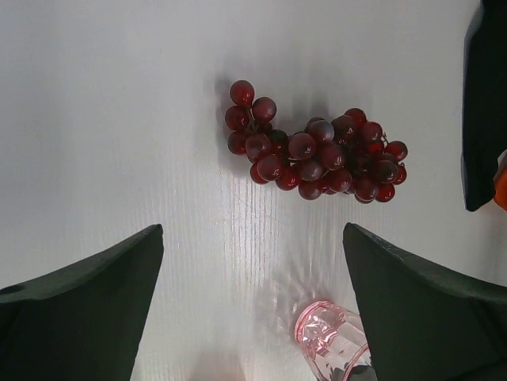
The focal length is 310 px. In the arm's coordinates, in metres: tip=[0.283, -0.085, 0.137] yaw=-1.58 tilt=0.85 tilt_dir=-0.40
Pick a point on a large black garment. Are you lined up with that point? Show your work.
Large black garment: at (485, 106)
Where the gripper would land if lowered straight down: (195, 198)
Gap right in the picture ≈ 0.372 m
Gap up in the picture ≈ 0.097 m
Picture right, in the arm's axes = (cos(yaw), sin(yaw)) = (cos(-1.58), sin(-1.58)) = (-0.009, -1.000)
Picture up, in the arm's axes = (-sin(yaw), cos(yaw)) = (1.000, -0.009)
Move = gap right × picture right + gap up × picture up = 0.372 × (-0.009, -1.000) + 0.097 × (1.000, -0.009) = (0.094, -0.373) m
New position = tip + move = (0.283, -0.085) + (0.094, -0.373) = (0.377, -0.458) m
Distance to move = √(0.094² + (-0.373)²) = 0.385 m
Lined up (within 0.02 m)? 0.385 ≥ 0.02, so no
